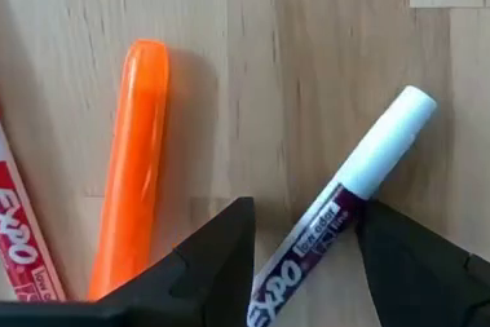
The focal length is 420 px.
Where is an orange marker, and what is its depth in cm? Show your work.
Pixel: (122, 261)
Endpoints: (109, 168), (156, 176)
Span in pixels = √((156 - 109)² + (176 - 168)²) = 48 px
Physical span ≈ 1.2 cm
Depth = focal length · physical span / span in pixels = 420 · 1.2 / 48 = 10.5 cm
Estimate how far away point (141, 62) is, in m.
0.099
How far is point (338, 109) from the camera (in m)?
0.104
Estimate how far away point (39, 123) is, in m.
0.108
